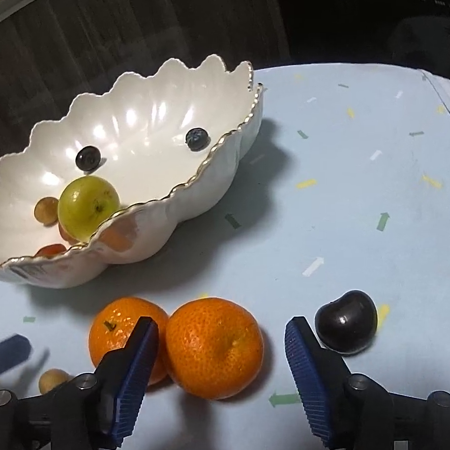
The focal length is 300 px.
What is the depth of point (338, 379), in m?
0.076
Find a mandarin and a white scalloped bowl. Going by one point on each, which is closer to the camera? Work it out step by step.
Mandarin: at (212, 336), depth: about 11.3 cm
White scalloped bowl: at (138, 123), depth: about 31.5 cm
Depths: 11.3 < 31.5
Closer to the camera: mandarin
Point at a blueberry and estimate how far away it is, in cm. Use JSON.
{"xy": [196, 138], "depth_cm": 25.6}
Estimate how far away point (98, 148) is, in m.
0.316
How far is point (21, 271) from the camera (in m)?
0.132
